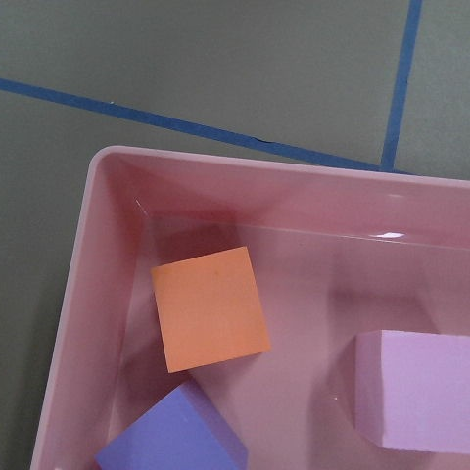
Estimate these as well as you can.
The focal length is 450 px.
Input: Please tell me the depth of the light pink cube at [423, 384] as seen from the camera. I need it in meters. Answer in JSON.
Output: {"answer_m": 0.255}
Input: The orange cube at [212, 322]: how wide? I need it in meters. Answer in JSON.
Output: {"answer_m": 0.061}
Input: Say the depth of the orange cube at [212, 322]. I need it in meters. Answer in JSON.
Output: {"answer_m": 0.271}
